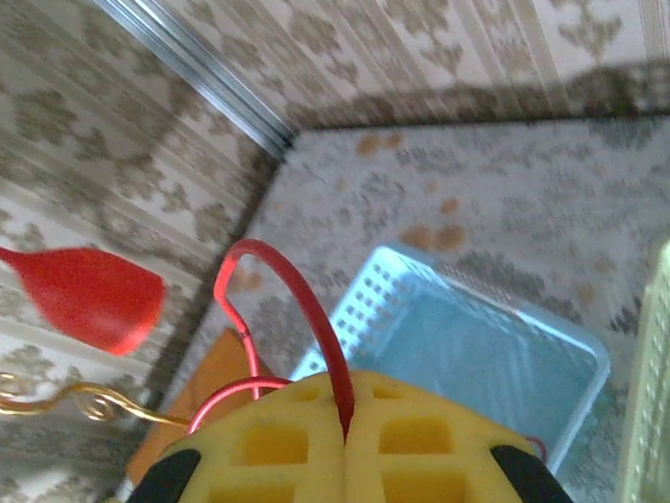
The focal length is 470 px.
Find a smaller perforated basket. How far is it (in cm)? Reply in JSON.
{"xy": [415, 320], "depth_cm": 45.4}
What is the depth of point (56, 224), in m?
0.57
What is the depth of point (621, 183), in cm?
40.4
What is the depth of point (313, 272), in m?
0.57
